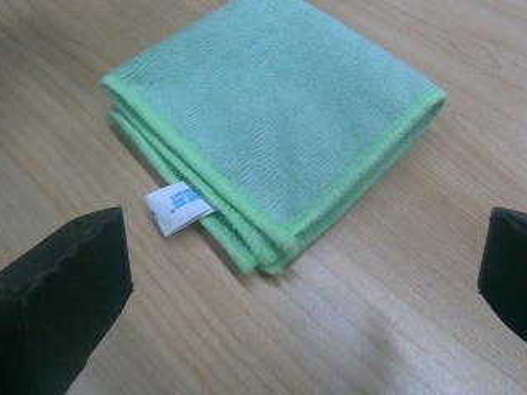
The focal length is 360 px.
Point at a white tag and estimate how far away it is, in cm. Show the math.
Position in the image: (178, 206)
Endpoints: (155, 216), (198, 195)
Apparent size = sqrt((198 - 155)^2 + (216 - 195)^2) = 48 px
Physical size: about 2.0 cm
Depth = focal length * physical size / apparent size = 360 * 2.0 / 48 = 15.0 cm
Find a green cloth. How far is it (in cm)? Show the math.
Position in the image: (270, 111)
Endpoints: (185, 180), (352, 30)
Apparent size = sqrt((352 - 185)^2 + (180 - 30)^2) = 224 px
Physical size: about 11.0 cm
Depth = focal length * physical size / apparent size = 360 * 11.0 / 224 = 17.7 cm
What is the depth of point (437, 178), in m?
0.17
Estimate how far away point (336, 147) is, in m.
0.15
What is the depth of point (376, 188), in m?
0.17
